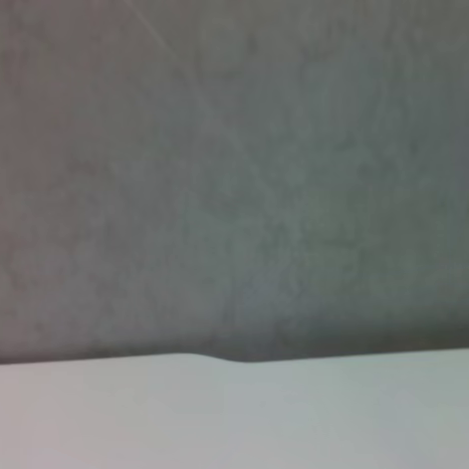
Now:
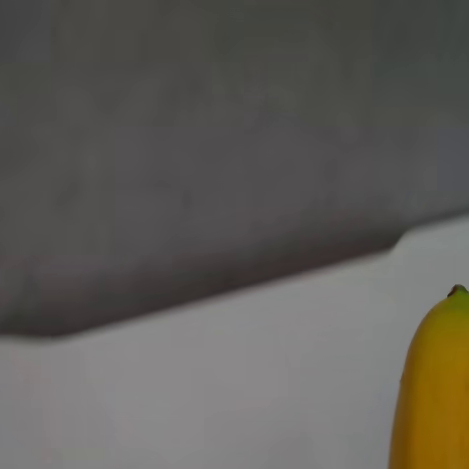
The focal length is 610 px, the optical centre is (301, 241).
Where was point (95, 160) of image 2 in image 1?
[299, 208]
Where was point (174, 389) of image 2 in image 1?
[348, 413]
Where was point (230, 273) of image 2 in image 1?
[389, 335]
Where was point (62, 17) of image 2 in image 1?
[299, 89]
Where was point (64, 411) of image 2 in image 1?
[254, 414]
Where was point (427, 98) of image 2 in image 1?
out of view
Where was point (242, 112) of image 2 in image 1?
[421, 184]
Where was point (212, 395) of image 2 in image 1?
[384, 423]
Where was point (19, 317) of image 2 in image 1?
[211, 341]
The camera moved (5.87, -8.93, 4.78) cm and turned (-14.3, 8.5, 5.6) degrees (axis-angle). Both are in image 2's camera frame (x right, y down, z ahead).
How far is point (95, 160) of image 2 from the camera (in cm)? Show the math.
In image 1: (299, 208)
Lens distortion: small
With the camera's turn undone = (299, 208) rotated by (14.3, -8.5, -5.6) degrees = (194, 53)
Shift in y = 53 − 160 = -107 px
Pixels from centre = 53 − 241 = -188 px
Depth = (focal length × move down − pixels from centre × move ahead) / shift = (610 × (-8.93) − (-188) × 4.78) / (-107) = (-5447.3 − (-898.64)) / (-107) = -4548.66 / (-107) = 42.5 cm
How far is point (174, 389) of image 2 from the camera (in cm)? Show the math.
In image 1: (348, 413)
Lens distortion: small
With the camera's turn undone = (348, 413) rotated by (14.3, -8.5, -5.6) degrees = (266, 255)
Shift in y = 255 − 389 = -134 px
Pixels from centre = 255 − 241 = 14 px
Depth = (focal length × move down − pixels from centre × move ahead) / shift = (610 × (-8.93) − 14 × 4.78) / (-134) = (-5447.3 − 66.92) / (-134) = -5514.22 / (-134) = 41.2 cm
